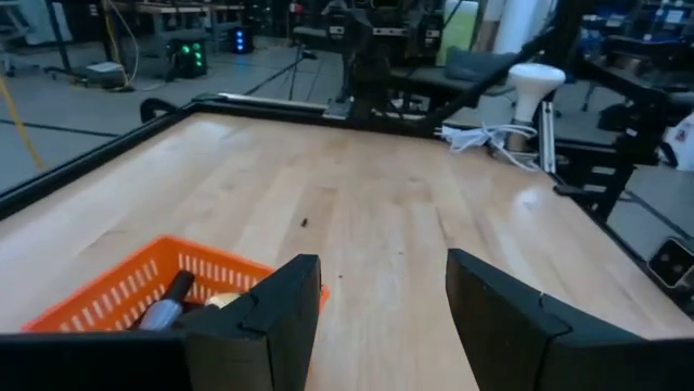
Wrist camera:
**What's the approach distance from the fingertips to the basket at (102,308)? Roughly is fine.**
4in

**Which horizontal and vertical shift centers the end effector on the basket? Roughly is fine.**
7in to the left, 4in down

